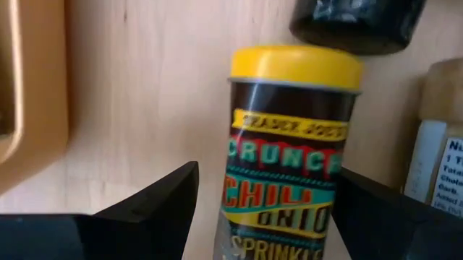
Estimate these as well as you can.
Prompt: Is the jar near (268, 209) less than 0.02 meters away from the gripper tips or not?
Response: No

